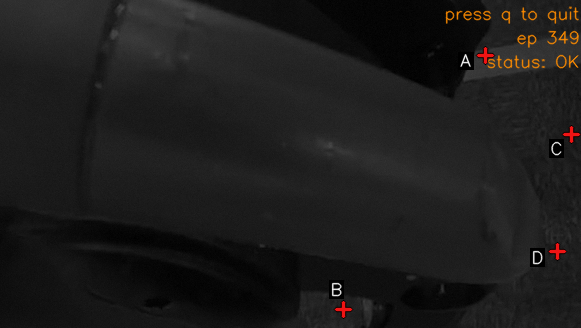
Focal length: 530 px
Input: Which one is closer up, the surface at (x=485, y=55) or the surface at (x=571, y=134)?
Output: The surface at (x=571, y=134).
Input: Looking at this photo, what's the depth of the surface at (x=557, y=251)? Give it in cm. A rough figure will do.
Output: 70 cm.
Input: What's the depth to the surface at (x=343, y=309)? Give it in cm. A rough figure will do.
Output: 82 cm.
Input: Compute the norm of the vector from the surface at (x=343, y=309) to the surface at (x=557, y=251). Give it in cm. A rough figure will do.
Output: 34 cm.
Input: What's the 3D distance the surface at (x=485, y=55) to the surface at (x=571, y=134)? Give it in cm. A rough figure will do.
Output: 26 cm.
